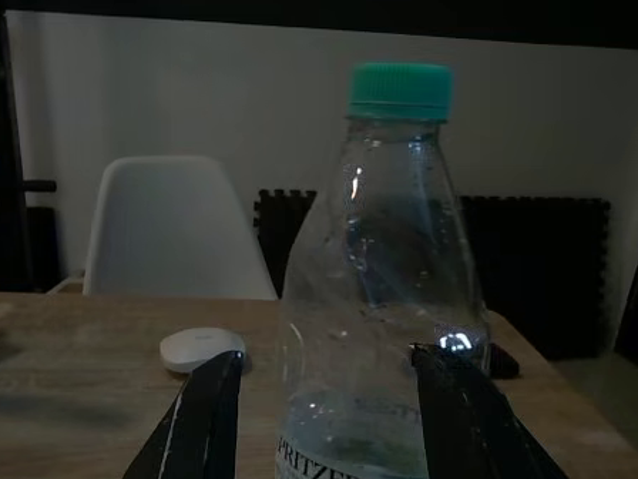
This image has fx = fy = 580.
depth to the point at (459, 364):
0.10 m
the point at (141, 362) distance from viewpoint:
0.41 m
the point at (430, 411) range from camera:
0.10 m
